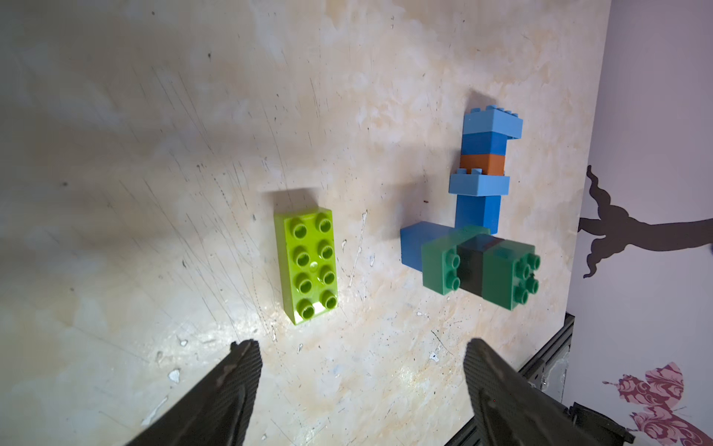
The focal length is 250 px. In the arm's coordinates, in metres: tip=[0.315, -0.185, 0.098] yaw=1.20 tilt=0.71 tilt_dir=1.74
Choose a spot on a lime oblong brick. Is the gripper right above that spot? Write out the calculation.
Lime oblong brick: at (306, 267)
Spot straight below the gripper: (293, 292)
Offset right in the image: about 0.007 m
Offset up in the image: about 0.015 m
Image right, in the arm's axes = (cos(yaw), sin(yaw)) = (cos(1.20), sin(1.20)) = (0.362, 0.932)
Image up, in the arm's axes = (-sin(yaw), cos(yaw)) = (-0.932, 0.362)
Move = offset right * image right + offset up * image up = 0.007 * (0.362, 0.932) + 0.015 * (-0.932, 0.362) = (-0.011, 0.012) m
New position = tip + move = (0.315, -0.185) + (-0.011, 0.012) = (0.304, -0.173) m
Distance to move = sqrt((-0.011)^2 + 0.012^2) = 0.016 m
Lined up (within 0.02 m)? 0.016 < 0.02, so yes
